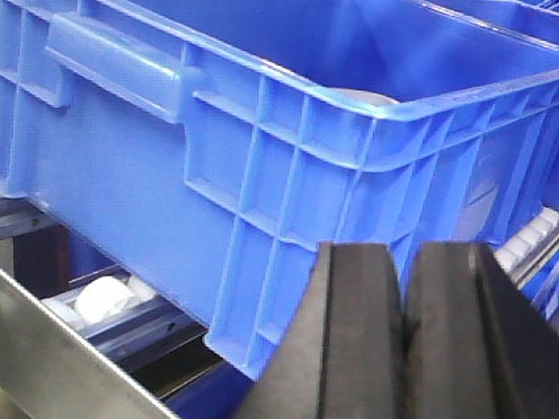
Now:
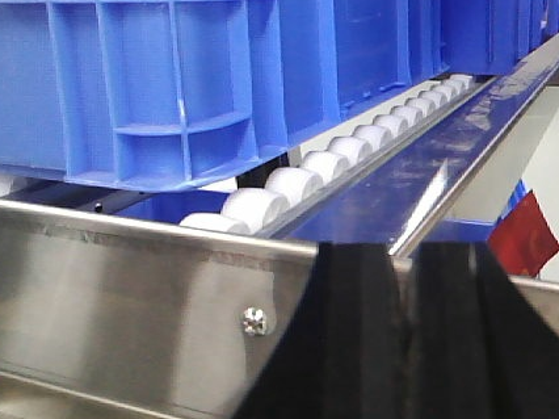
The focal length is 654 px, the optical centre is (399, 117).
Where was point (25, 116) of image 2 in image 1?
[189, 269]
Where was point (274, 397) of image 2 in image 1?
on the gripper
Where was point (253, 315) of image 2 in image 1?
out of view
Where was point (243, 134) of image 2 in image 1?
hidden
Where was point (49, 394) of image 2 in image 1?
out of view
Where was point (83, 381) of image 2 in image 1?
out of view
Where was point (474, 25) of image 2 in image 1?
out of view
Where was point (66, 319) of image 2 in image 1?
out of view
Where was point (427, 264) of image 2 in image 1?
on the gripper
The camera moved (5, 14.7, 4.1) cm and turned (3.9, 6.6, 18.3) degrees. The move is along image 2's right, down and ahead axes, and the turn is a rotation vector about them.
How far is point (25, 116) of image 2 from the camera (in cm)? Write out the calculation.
Match in image 1: (189, 269)
Lens distortion: small
With the camera's turn undone = (189, 269) rotated by (-3.9, -6.6, -18.3) degrees = (169, 398)
Shift in y = 398 - 116 = 282 px
Pixels from centre = 398 - 117 = 281 px
Depth = (focal length * move down - pixels from centre * move ahead) / shift = (654 * 14.7 - 281 * 4.1) / 282 = (9613.8 - 1152.1) / 282 = 8461.7 / 282 = 30.0 cm
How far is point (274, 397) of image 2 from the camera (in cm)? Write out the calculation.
Match in image 1: it moves with the camera, so can't triangulate
Depth by eye ≈ 7.5 cm
